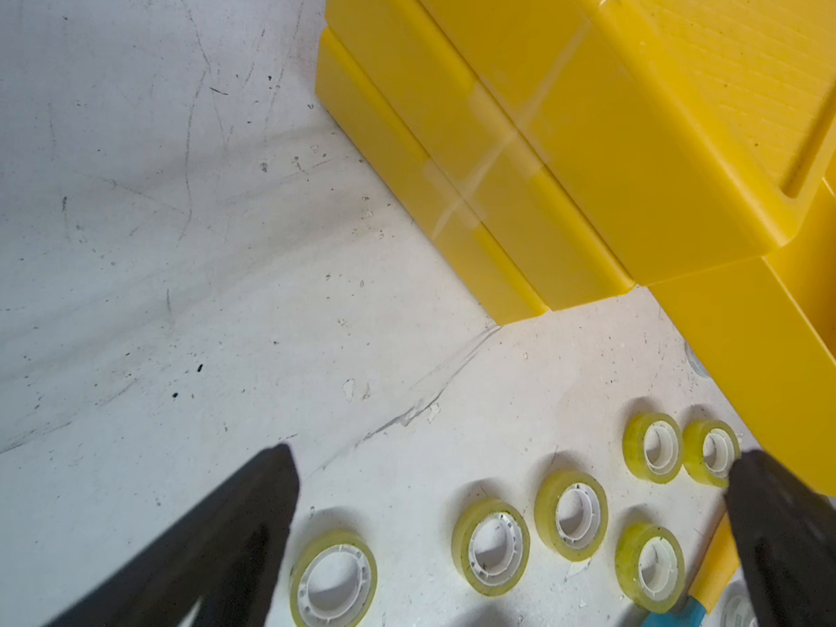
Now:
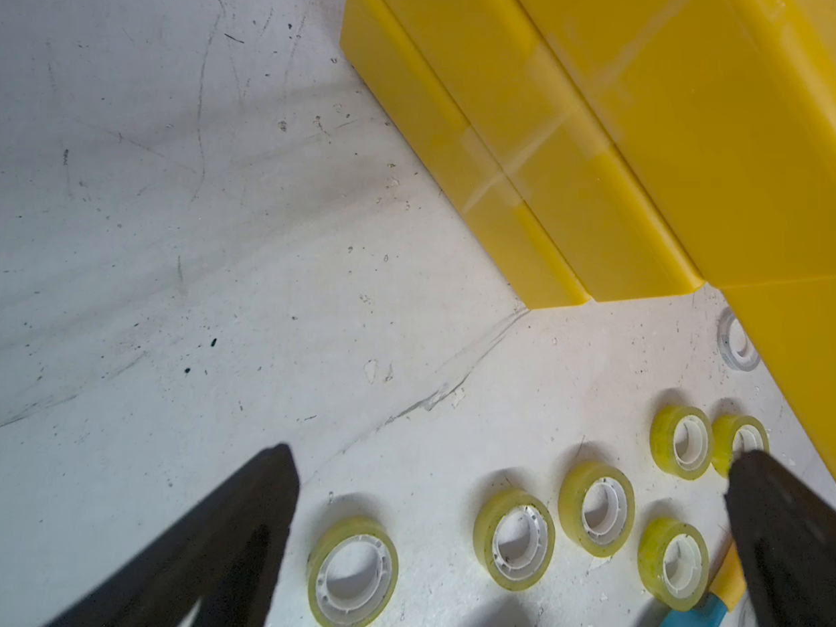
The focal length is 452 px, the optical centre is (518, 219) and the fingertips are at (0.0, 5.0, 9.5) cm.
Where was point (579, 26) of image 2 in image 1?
[504, 68]
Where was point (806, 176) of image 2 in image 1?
[688, 182]
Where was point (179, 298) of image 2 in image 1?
[167, 328]
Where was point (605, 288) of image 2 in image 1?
[558, 297]
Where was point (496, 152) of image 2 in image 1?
[453, 179]
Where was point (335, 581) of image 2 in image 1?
[317, 593]
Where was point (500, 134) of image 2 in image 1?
[454, 163]
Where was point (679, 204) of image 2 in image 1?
[603, 214]
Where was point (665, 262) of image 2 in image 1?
[601, 267]
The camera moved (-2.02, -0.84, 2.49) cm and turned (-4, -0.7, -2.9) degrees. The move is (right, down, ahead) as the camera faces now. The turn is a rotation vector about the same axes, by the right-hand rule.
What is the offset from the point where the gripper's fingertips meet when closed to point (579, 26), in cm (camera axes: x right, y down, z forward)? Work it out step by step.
Match in image 1: (504, 68)
Lens distortion: small
Corrected for the turn = (504, 68) rotated by (4, 0.7, 2.9) degrees = (518, 32)
Disparity in x = 518 - 579 = -61 px
Pixels from centre = 518 - 518 = 0 px
Depth = (focal length * move right - pixels from centre * move ahead) / disparity = (452 * (-2.02) - 0 * 2.49) / (-61) = (-913.04 - 0) / (-61) = -913.04 / (-61) = 15.0 cm
Right of the camera ≈ 2.0 cm
Down from the camera ≈ -6.0 cm
Offset = (right, down, depth) - fingertips = (2.0, -6.0, 15.0) - (0.0, 5.0, 9.5) = (2.0, -11.0, 5.5) cm
Would closing now pinch that exact spot? no
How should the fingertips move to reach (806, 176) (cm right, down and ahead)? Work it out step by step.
Match in image 1: (688, 182)
Lens distortion: small
Corrected for the turn = (688, 182) rotated by (4, 0.7, 2.9) degrees = (698, 159)
Disparity in x = 698 - 806 = -108 px
Pixels from centre = 698 - 518 = 180 px
Depth = (focal length * move right - pixels from centre * move ahead) / disparity = (452 * (-2.02) - 180 * 2.49) / (-108) = (-913.04 - 448.2) / (-108) = -1361.24 / (-108) = 12.6 cm
Right of the camera = (x - centre x) * depth / focal length = (806 - 518) * 12.6 / 452 = 8.0 cm
Down from the camera = (y - centre y) * depth / focal length = (176 - 219) * 12.6 / 452 = -1.2 cm
Offset = (right, down, depth) - fingertips = (8.0, -1.2, 12.6) - (0.0, 5.0, 9.5) = (8.0, -6.2, 3.1) cm
Would closing now pinch that exact spot? no
